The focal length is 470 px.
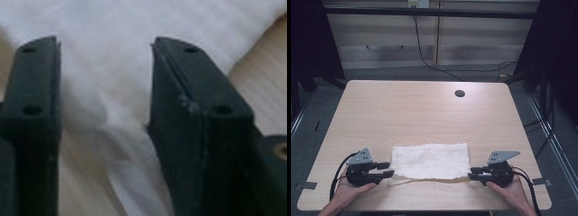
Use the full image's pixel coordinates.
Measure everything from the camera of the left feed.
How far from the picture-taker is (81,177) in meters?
0.121

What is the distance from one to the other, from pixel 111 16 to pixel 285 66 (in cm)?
5.0

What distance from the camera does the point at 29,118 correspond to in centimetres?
7.1

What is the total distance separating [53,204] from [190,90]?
0.029 meters

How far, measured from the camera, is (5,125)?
0.231 ft

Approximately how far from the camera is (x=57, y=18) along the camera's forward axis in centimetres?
13.5

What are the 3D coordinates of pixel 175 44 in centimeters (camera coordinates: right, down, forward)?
(0.6, -1.3, 9.7)

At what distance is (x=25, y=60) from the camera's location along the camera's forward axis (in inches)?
3.49

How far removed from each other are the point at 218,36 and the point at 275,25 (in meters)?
0.020

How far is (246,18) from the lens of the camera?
123mm

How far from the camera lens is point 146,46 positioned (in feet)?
0.403

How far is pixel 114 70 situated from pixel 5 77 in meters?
0.038

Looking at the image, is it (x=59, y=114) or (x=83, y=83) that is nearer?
(x=59, y=114)

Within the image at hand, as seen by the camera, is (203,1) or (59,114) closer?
(59,114)

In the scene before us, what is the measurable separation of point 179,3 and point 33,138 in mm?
73

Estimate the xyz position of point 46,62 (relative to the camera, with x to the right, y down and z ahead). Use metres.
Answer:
(-0.019, -0.009, 0.089)

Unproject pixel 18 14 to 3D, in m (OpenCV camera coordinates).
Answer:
(-0.038, -0.028, 0.137)

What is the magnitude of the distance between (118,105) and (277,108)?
45 millimetres

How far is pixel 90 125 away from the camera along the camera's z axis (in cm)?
10.7

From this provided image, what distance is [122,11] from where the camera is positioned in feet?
0.434
